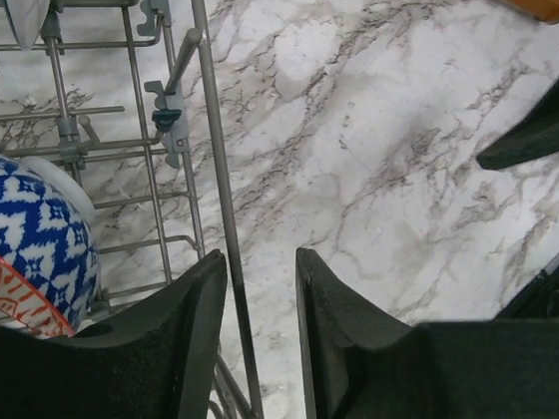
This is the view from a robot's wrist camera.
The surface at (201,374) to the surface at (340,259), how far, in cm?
24.8 cm.
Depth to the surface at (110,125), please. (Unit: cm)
27.4 cm.
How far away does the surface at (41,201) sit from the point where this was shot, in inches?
6.5 in.
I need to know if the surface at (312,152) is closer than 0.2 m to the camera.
No.
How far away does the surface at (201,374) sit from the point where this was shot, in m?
0.109 m.
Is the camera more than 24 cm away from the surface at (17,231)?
No.
